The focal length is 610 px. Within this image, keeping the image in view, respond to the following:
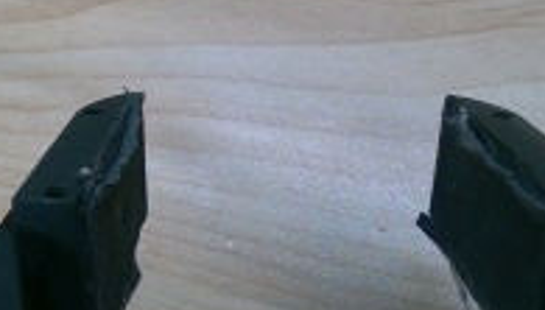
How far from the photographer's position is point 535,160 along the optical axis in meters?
0.080

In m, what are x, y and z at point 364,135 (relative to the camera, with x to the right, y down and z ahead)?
(0.021, -0.005, 0.144)

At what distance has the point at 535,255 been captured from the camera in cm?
7.6

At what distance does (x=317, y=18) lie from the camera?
0.525 feet

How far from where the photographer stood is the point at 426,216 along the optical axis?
0.435 feet

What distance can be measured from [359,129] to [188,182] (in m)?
0.042

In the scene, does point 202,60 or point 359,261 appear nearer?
point 359,261

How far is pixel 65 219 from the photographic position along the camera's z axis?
0.070m

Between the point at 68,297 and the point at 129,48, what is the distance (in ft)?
0.341

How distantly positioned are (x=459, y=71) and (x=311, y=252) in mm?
57

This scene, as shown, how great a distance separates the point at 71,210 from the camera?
0.070 m

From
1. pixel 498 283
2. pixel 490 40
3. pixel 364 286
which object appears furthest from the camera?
pixel 490 40

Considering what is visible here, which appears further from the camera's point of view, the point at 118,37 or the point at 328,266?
the point at 118,37

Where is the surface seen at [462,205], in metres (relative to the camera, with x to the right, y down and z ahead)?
(0.028, 0.007, 0.092)

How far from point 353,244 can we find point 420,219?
15 mm

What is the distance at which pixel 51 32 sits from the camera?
0.172 metres

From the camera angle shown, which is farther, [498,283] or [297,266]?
[297,266]

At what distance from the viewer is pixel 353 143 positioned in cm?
14.3

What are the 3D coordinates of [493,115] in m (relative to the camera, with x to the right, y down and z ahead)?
(0.032, -0.006, 0.091)

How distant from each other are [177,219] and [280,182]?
1.00 inches

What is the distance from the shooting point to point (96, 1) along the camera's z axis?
0.571ft

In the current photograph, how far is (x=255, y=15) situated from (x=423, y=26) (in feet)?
0.144

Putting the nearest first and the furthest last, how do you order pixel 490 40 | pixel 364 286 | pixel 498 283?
pixel 498 283 → pixel 364 286 → pixel 490 40
